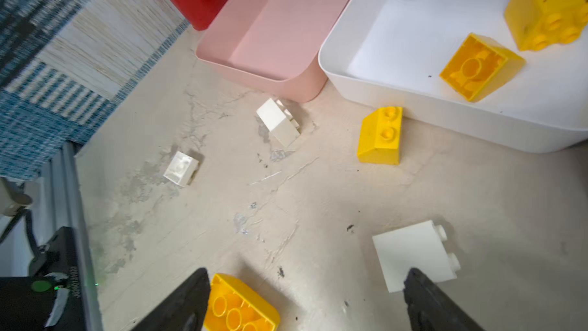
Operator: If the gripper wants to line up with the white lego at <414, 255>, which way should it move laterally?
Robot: Right.
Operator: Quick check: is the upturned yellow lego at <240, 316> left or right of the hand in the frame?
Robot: Left.
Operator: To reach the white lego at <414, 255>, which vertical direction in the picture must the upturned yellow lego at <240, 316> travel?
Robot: Up.
